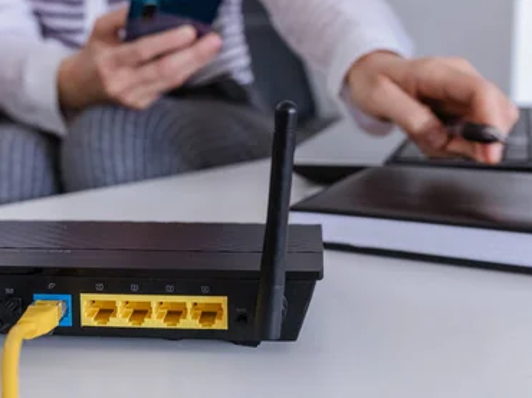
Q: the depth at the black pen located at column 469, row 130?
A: approx. 31.4 inches
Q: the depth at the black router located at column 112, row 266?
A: approx. 22.0 inches
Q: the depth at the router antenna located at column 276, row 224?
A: approx. 21.3 inches
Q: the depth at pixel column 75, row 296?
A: approx. 22.1 inches
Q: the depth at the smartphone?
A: approx. 35.4 inches
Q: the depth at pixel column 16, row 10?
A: approx. 44.3 inches
